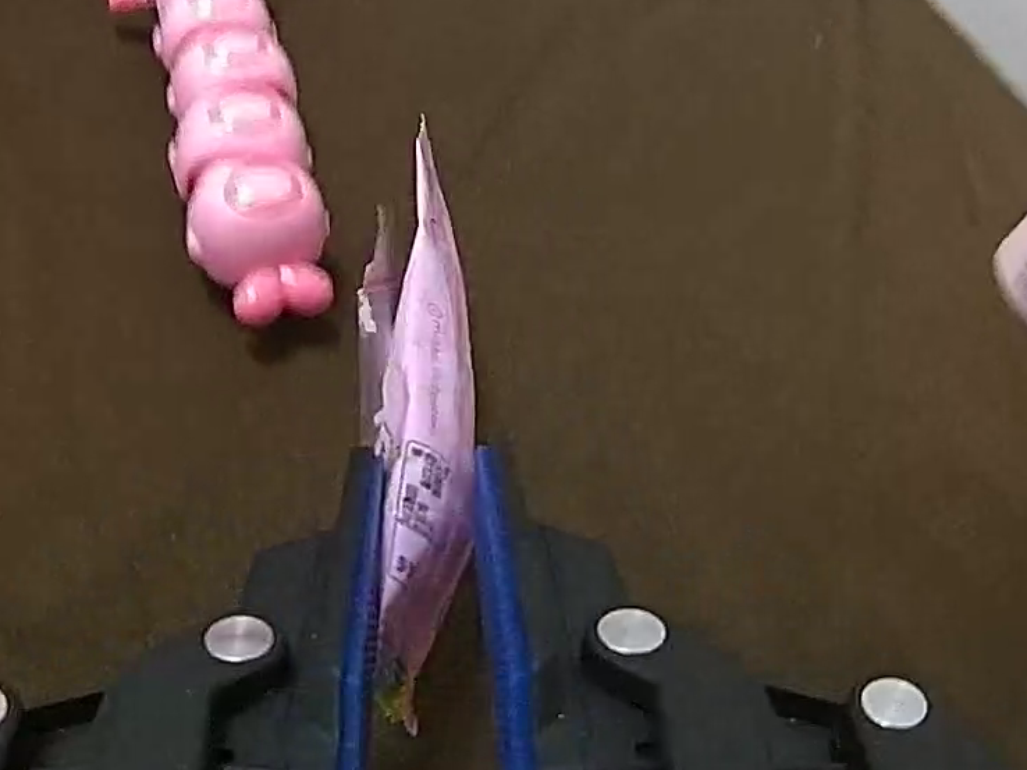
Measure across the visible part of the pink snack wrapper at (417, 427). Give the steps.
True size ~ 1.5 cm
Endpoints: (375, 427), (475, 427)
Size in the image = 475 - 375 = 100 px
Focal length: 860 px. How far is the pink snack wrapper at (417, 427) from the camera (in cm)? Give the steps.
Depth = focal length * true size / size in the image = 860 * 1.5 / 100 = 12.9 cm
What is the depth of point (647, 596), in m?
0.164
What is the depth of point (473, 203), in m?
0.228
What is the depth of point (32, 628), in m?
0.133
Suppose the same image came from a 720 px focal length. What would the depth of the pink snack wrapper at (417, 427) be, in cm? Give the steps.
Depth = focal length * true size / size in the image = 720 * 1.5 / 100 = 10.8 cm
